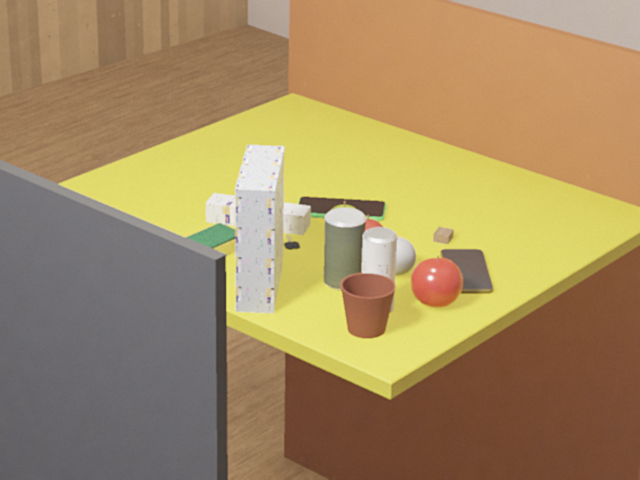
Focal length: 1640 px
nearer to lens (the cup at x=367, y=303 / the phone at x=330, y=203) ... cup
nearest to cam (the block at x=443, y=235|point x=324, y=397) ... block at x=443, y=235
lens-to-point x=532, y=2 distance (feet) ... 19
